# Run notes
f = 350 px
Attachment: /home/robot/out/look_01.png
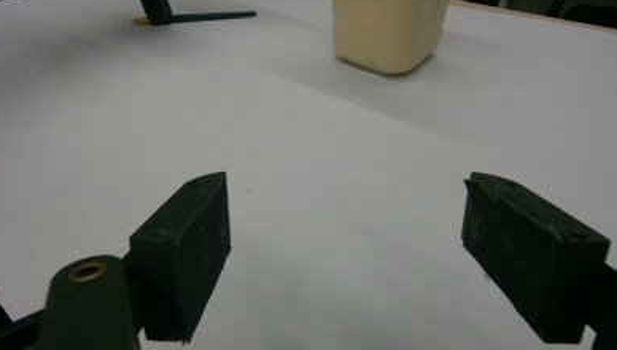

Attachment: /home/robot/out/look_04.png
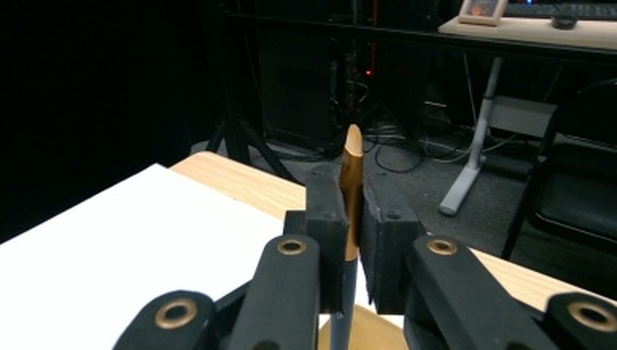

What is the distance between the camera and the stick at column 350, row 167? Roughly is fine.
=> Its depth is about 94 mm.
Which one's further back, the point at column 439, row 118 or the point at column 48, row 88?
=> The point at column 439, row 118.
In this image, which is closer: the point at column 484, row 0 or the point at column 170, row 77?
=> The point at column 484, row 0 is the nearer one.
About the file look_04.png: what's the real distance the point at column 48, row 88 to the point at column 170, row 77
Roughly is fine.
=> Around 453 mm.
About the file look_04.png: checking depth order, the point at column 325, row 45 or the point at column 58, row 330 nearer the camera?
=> It's the point at column 58, row 330.
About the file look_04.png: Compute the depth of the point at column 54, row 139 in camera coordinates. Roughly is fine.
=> I'd estimate 1085 mm.
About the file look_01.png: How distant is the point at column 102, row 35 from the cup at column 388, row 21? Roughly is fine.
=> They're about 320 mm apart.
